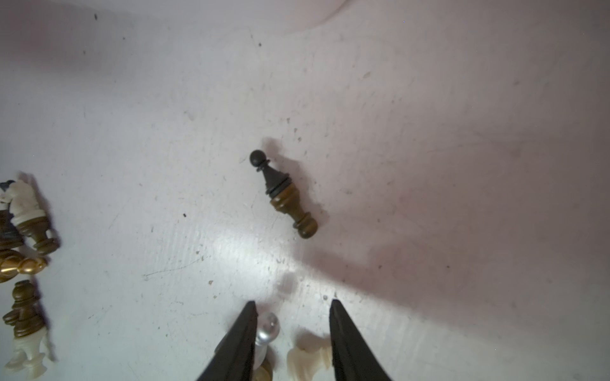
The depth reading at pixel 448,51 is 3.8 inches.
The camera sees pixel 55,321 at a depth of 7.6 inches.
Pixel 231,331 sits 2.9 inches from the camera.
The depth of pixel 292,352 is 5.3 inches.
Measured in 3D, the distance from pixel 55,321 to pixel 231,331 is 9.4 inches.
